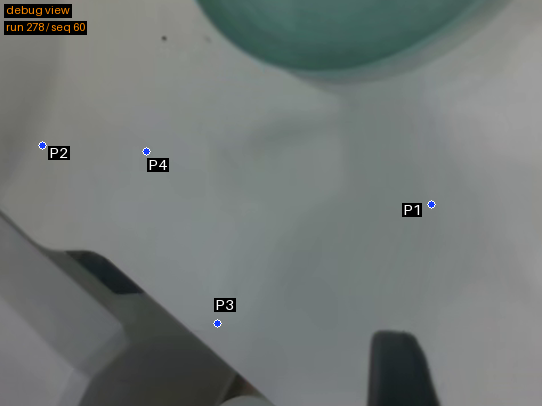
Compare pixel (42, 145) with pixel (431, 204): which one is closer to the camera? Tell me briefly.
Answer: Pixel (431, 204), it seems.
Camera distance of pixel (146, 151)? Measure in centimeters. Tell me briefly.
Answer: About 40.9 cm from the camera.
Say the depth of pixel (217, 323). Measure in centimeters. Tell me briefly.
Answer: Depth: 37.5 cm.
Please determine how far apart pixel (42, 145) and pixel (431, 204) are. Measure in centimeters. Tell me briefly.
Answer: roughly 26.5 cm
